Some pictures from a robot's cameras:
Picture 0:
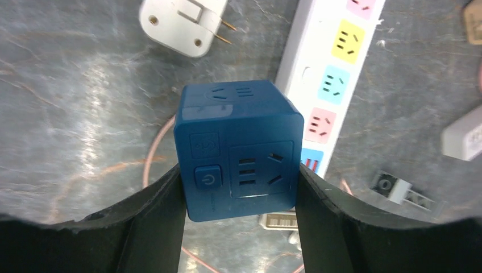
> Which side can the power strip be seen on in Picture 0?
right
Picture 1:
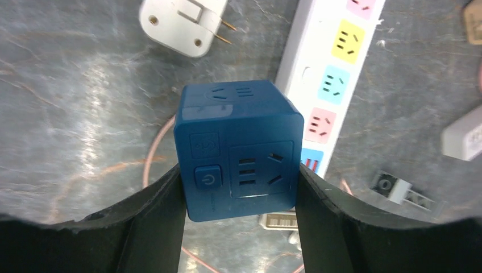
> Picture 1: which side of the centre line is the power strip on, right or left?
right
